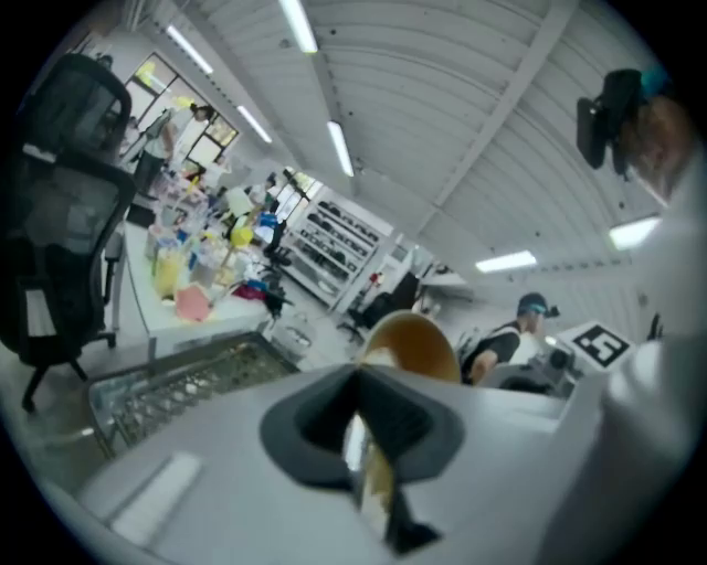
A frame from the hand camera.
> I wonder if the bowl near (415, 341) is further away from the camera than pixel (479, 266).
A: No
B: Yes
A: No
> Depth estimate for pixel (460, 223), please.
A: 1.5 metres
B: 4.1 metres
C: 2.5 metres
C: 2.5 metres
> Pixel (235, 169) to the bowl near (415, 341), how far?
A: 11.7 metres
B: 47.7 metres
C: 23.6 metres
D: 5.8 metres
D: 5.8 metres
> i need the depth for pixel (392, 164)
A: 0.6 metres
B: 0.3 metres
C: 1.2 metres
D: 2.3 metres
D: 2.3 metres
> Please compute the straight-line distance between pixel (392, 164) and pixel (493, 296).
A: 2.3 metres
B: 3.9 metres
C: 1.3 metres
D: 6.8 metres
B: 3.9 metres
